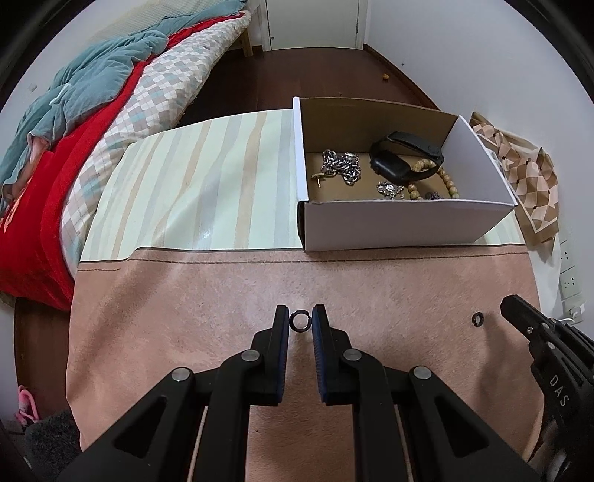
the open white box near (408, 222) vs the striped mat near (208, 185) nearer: open white box
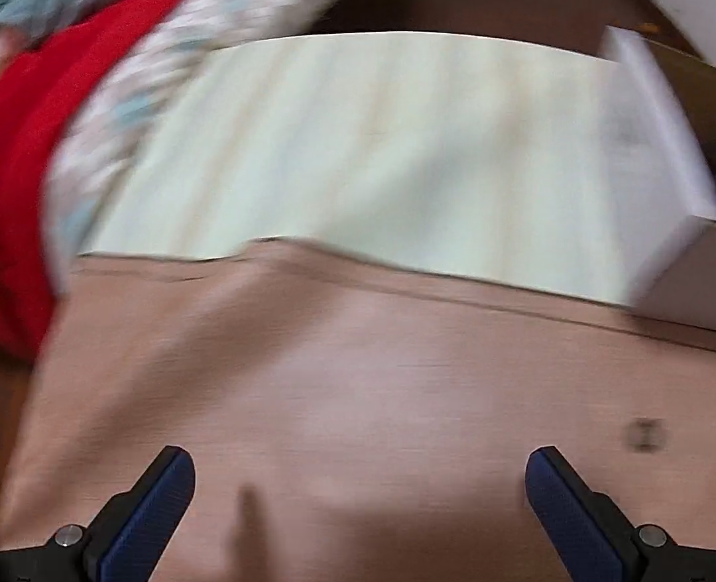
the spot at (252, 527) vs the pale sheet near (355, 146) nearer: spot at (252, 527)
